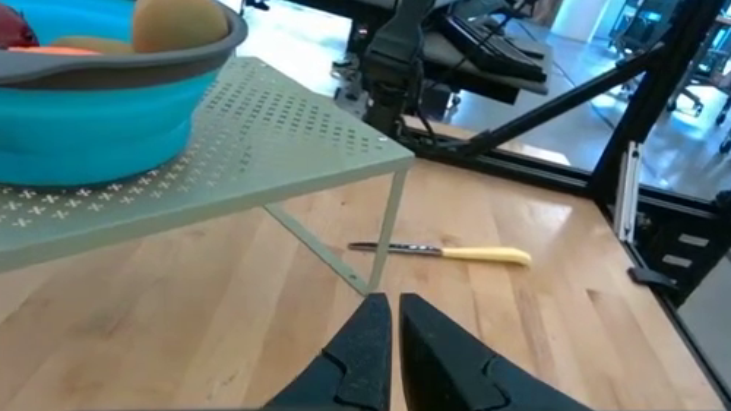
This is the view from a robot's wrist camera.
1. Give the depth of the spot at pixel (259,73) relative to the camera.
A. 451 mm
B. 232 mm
A
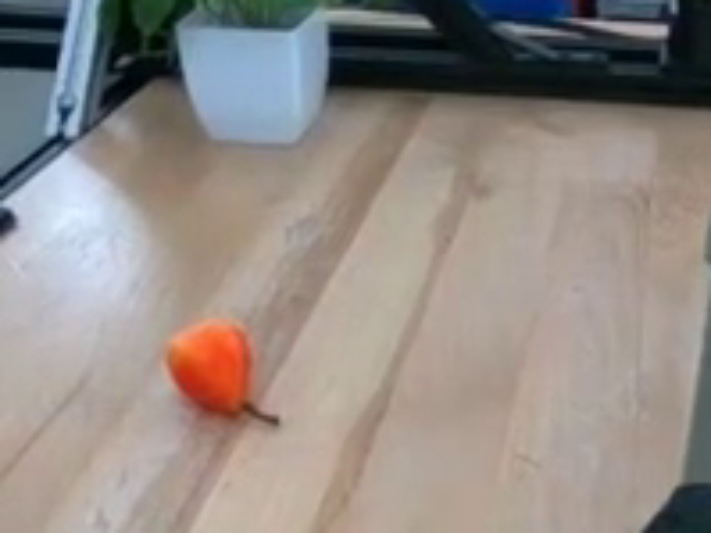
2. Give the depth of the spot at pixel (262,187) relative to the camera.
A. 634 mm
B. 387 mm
A
